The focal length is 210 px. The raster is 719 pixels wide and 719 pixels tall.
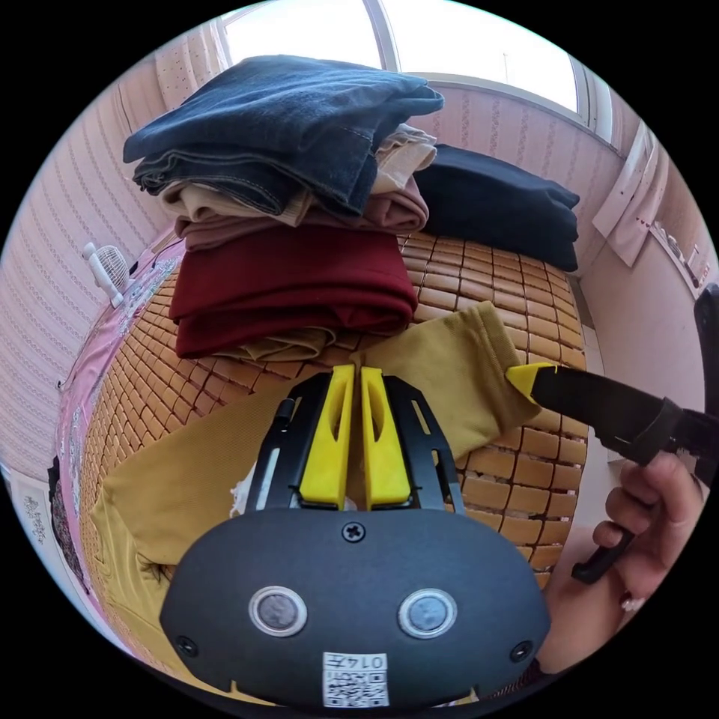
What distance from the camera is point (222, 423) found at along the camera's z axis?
0.165 meters

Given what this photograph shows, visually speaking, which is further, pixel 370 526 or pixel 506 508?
pixel 506 508

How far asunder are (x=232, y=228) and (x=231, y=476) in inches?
8.23

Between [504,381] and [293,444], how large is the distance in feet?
0.491

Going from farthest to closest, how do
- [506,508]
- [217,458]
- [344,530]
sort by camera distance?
[217,458] → [506,508] → [344,530]

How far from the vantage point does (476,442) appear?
132mm

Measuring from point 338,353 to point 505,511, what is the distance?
0.184m

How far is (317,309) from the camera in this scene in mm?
155

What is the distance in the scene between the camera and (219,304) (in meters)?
0.135

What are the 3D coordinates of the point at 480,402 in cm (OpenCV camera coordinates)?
(9.1, 2.8, 14.4)

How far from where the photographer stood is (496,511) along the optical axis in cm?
10.9

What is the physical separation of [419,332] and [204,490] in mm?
241

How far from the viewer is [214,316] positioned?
155 millimetres

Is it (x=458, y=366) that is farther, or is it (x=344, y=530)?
(x=458, y=366)

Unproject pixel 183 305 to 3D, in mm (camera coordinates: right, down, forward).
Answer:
(-150, -51, 134)

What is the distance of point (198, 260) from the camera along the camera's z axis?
0.139 m

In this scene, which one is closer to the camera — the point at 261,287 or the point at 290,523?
the point at 290,523

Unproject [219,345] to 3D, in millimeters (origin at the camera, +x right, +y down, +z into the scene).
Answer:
(-128, -19, 164)

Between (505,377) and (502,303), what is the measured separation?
0.090 meters

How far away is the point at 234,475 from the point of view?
144 millimetres

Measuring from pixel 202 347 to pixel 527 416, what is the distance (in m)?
0.279

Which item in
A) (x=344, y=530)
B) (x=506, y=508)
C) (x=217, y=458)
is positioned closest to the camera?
(x=344, y=530)

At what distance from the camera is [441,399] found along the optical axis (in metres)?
0.148
